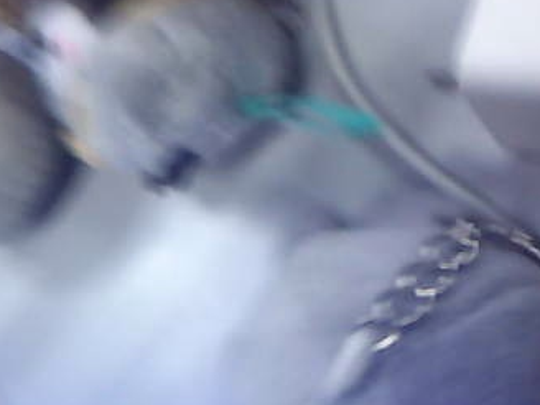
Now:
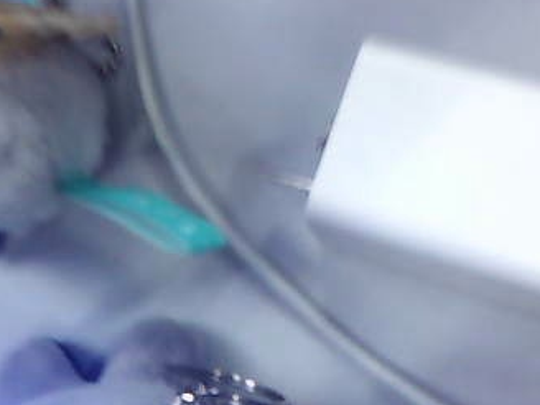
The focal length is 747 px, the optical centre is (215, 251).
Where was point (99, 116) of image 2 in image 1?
[278, 52]
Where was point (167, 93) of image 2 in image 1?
[349, 39]
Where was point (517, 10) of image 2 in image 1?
out of view
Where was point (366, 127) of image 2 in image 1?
out of view
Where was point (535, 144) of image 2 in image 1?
out of view
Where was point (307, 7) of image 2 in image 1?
out of view
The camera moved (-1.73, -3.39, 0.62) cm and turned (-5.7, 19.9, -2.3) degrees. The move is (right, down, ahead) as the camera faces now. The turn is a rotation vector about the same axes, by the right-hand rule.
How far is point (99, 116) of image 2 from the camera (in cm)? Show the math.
Match in image 1: (278, 52)
Lens distortion: small
Without the rotation = (278, 52) rotated by (5.7, -19.9, 2.3) degrees = (22, -41)
Disparity in y = -41 − 116 = -157 px
Pixels from centre = -41 − 251 = -292 px
Depth = (focal length × move down − pixels from centre × move ahead) / disparity = (747 × (-3.39) − (-292) × 0.62) / (-157) = (-2532.33 − (-181.04)) / (-157) = -2351.29 / (-157) = 15.0 cm
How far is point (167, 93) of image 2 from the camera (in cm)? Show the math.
Match in image 1: (349, 39)
Lens distortion: small
Without the rotation = (349, 39) rotated by (5.7, -19.9, 2.3) degrees = (97, -43)
Disparity in y = -43 − 93 = -136 px
Pixels from centre = -43 − 251 = -294 px
Depth = (focal length × move down − pixels from centre × move ahead) / disparity = (747 × (-3.39) − (-294) × 0.62) / (-136) = (-2532.33 − (-182.28)) / (-136) = -2350.05 / (-136) = 17.3 cm
